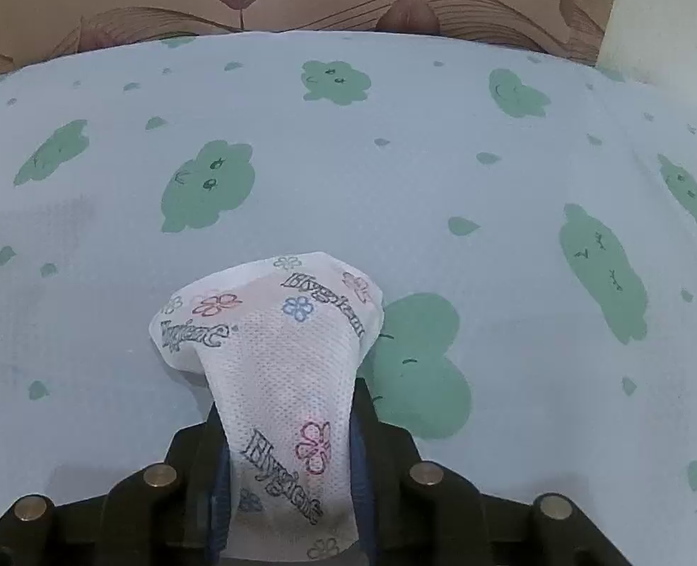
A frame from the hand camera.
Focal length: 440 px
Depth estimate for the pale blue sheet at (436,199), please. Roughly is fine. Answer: Roughly 19 centimetres.
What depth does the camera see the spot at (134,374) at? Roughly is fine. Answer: Roughly 13 centimetres.
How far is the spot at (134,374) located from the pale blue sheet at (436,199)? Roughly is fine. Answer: Roughly 14 centimetres.
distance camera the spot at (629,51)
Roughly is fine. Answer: Roughly 30 centimetres.
